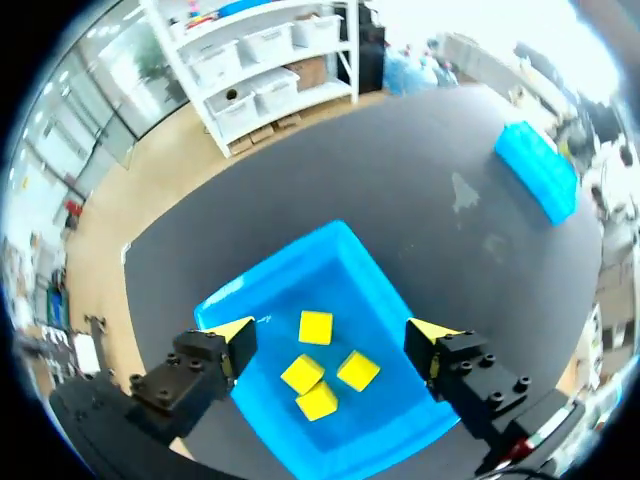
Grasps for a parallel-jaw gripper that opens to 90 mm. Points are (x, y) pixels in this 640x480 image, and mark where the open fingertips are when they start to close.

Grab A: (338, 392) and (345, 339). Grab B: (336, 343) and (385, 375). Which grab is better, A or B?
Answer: B

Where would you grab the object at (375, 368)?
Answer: [[336, 353], [376, 379]]

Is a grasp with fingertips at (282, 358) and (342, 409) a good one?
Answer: Yes

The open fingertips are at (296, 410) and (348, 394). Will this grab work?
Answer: Yes

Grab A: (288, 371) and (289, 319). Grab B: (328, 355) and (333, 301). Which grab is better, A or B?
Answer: B

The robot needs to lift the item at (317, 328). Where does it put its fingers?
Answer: [[294, 325], [342, 328]]

